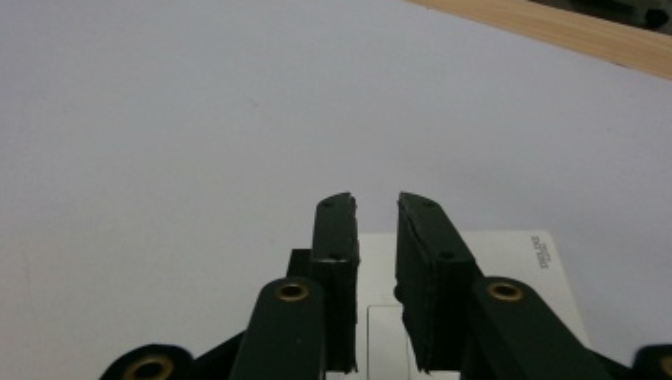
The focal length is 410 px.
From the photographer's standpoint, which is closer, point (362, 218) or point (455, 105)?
point (362, 218)

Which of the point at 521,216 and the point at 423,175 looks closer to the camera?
the point at 521,216

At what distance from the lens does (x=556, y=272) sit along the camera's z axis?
6.10 inches

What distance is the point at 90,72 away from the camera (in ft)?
1.063

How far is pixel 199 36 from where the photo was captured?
34.7cm

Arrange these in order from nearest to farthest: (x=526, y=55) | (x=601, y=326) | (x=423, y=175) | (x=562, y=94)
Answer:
(x=601, y=326)
(x=423, y=175)
(x=562, y=94)
(x=526, y=55)

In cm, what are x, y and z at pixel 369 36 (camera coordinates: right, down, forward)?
(2.7, -12.1, 32.4)

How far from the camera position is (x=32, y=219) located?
226mm

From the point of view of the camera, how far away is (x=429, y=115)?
0.257 metres

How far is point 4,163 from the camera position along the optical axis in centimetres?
26.0

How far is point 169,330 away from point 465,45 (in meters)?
0.272

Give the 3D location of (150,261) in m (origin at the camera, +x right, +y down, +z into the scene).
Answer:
(-0.092, 0.035, 0.202)

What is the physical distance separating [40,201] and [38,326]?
8.4 centimetres

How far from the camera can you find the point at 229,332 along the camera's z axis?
0.174 m

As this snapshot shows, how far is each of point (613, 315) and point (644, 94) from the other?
0.163 meters

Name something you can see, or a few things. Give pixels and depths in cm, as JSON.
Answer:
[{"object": "rocker switch", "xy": [386, 345], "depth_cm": 14.2}]

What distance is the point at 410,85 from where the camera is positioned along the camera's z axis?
279 millimetres
